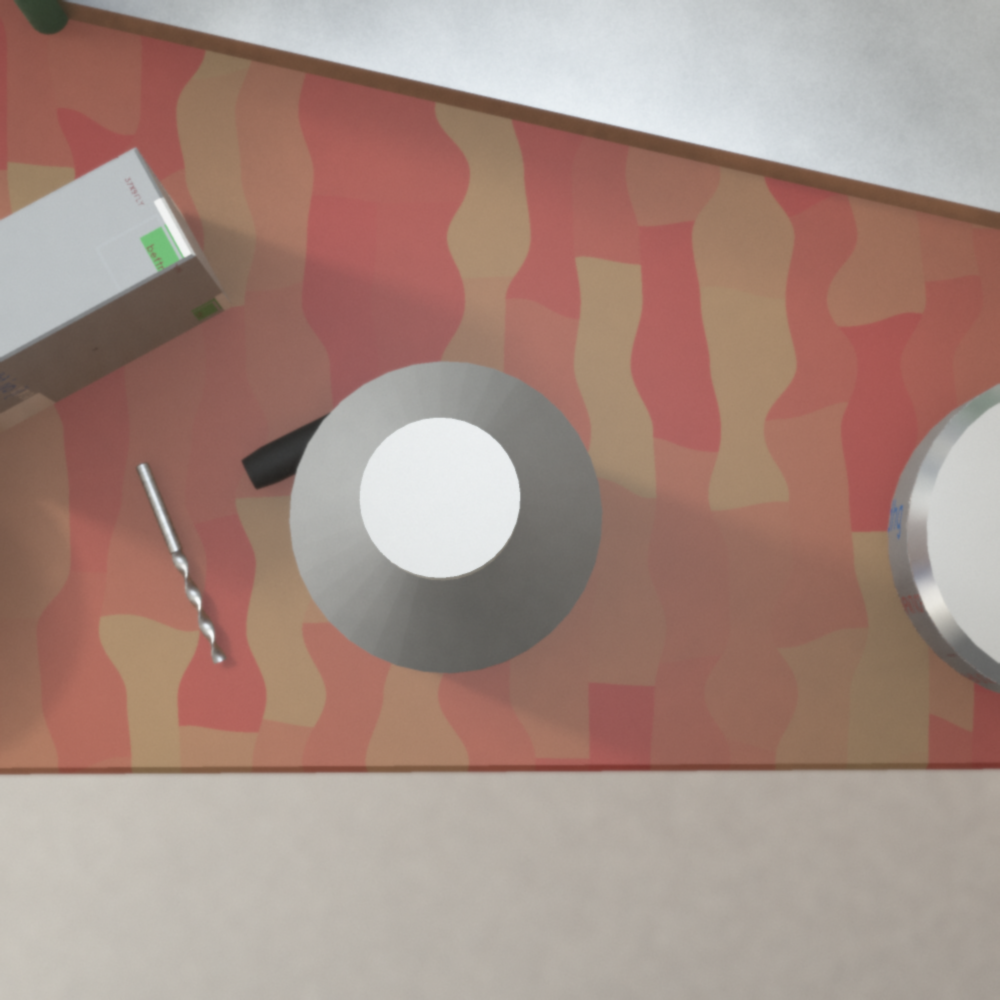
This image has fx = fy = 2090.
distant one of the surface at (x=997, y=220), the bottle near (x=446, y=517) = The surface at (x=997, y=220).
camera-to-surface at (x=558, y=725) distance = 55.3 centimeters.
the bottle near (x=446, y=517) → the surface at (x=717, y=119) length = 19.9 centimeters.
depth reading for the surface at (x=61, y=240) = 49.1 centimeters.
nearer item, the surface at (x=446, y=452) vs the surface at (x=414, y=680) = The surface at (x=446, y=452).
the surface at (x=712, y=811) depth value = 127.8 centimeters.
